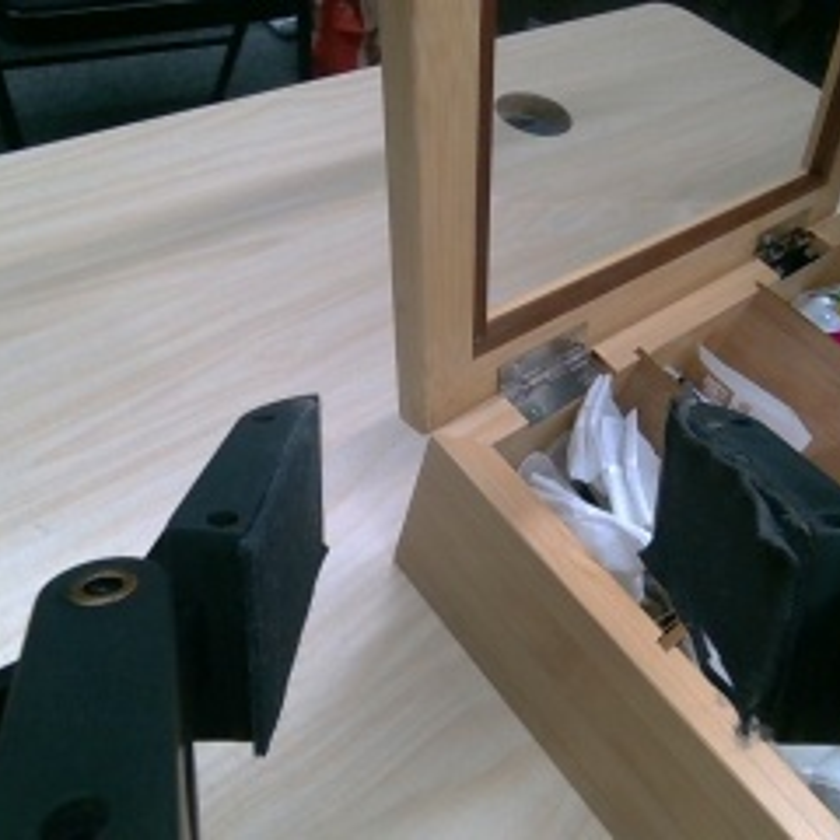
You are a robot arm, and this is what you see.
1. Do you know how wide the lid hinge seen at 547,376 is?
approximately 0.7 inches
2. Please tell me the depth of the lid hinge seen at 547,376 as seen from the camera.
approximately 9.1 inches
